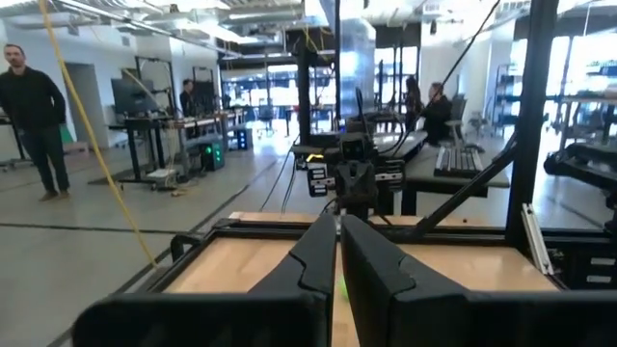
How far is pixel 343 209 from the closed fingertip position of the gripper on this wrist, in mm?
677

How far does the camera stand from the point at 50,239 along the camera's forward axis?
2669 mm

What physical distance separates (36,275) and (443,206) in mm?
2681

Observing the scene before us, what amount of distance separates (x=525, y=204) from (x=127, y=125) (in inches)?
164.86

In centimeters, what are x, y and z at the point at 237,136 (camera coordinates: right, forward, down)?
(-130.1, 555.3, -71.9)

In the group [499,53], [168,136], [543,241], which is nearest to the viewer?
[543,241]

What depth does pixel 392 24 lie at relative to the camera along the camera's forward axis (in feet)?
15.712

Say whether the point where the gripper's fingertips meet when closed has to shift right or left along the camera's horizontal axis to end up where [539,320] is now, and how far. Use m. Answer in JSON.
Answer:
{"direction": "right", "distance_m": 0.017}

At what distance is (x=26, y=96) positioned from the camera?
323.7 cm

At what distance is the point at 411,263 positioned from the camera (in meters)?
0.070

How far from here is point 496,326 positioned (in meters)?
0.036

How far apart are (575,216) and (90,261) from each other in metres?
4.138

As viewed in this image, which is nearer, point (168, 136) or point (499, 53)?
point (168, 136)

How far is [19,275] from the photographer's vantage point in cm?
213.3

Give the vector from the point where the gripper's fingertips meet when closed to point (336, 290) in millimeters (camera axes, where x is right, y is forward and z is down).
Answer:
(37, 459, 188)

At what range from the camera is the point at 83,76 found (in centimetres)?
487.1

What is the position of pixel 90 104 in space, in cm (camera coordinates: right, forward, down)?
(-354.5, 496.6, -116.1)

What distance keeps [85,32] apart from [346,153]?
19.088 feet

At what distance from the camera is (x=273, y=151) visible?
5.583 meters

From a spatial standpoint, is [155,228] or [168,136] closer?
[155,228]

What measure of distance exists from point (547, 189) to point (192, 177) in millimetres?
4546

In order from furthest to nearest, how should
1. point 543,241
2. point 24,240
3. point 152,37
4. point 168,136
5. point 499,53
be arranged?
point 152,37
point 499,53
point 168,136
point 24,240
point 543,241

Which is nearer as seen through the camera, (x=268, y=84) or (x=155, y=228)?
(x=155, y=228)

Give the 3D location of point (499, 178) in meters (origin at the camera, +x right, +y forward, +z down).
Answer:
(0.578, 0.949, 0.006)

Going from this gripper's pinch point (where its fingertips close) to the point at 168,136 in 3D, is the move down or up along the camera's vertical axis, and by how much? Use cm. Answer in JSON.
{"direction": "up", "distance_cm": 54.2}

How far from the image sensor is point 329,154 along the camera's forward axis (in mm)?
624

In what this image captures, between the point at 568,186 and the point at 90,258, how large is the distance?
4.957m
